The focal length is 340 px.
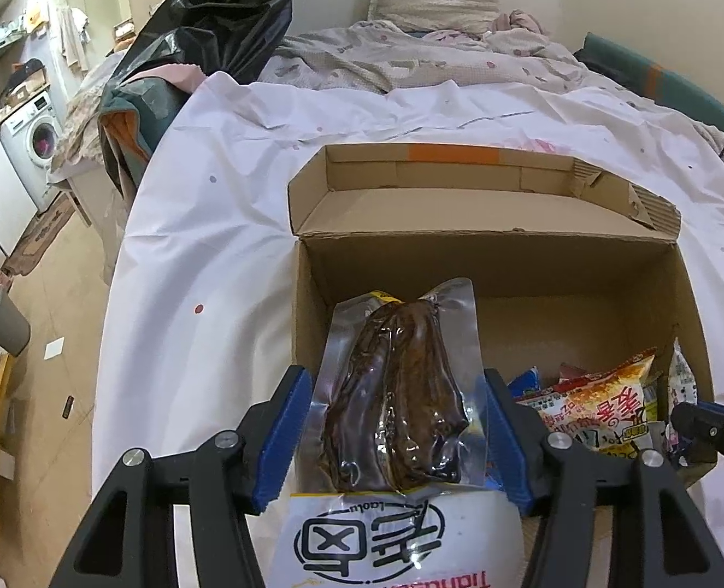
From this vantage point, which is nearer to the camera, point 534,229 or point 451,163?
point 534,229

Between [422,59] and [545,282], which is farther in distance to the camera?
[422,59]

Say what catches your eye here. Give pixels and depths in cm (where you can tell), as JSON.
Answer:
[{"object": "washing machine", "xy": [35, 135]}, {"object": "open cardboard box", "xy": [499, 266], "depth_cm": 21.3}]

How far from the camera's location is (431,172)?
0.328m

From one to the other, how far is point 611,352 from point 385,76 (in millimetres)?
752

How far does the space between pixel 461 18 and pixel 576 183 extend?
4.203 ft

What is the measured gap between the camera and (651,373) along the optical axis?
203 millimetres

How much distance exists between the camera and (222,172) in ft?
1.264

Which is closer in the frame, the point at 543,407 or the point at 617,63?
the point at 543,407

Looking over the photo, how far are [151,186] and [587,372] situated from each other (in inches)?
19.69

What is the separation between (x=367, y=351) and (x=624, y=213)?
282mm

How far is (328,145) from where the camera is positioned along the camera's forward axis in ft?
1.040

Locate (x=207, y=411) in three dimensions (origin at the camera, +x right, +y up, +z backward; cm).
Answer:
(-13.4, -10.0, -25.5)

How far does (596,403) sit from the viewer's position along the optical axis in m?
0.151

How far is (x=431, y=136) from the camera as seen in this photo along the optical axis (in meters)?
0.506

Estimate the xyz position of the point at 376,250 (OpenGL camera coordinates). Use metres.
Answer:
(0.008, 0.025, -0.190)

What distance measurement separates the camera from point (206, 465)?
66mm

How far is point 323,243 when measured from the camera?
0.182m
